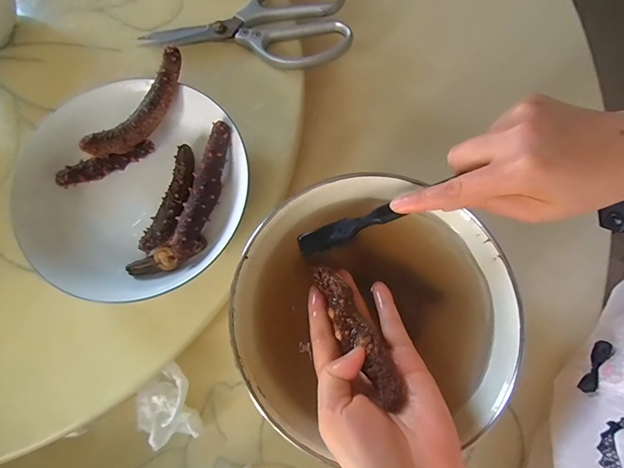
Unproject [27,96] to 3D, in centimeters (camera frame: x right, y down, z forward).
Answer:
(-27.5, -13.3, 34.6)

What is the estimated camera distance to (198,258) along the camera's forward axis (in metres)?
0.296

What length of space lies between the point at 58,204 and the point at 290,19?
27.0 centimetres

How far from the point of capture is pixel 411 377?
0.235m

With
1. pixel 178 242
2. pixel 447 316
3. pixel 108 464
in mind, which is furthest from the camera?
pixel 108 464

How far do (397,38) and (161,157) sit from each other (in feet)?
0.934

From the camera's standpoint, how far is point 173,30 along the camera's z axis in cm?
35.0

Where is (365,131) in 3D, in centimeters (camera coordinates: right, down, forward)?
(5.5, -10.6, 37.0)

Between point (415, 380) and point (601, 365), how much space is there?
13.9cm

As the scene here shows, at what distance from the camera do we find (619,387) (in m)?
0.230

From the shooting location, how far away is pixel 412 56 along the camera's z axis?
391 millimetres

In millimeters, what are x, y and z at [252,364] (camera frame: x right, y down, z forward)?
(-42, 92, 252)

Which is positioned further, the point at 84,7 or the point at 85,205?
the point at 84,7

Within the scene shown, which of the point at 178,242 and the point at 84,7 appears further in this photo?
the point at 84,7

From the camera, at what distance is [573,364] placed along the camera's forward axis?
0.287 m

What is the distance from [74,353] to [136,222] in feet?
0.399

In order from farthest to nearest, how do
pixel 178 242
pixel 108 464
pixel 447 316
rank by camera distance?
pixel 108 464 > pixel 447 316 > pixel 178 242

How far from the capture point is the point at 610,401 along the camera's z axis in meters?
0.229

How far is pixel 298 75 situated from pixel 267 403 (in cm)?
28.6

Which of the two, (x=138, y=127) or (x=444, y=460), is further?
(x=138, y=127)

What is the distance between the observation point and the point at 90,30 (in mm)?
360

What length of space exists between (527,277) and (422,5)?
0.316 metres

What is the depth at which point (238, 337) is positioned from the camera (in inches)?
9.98
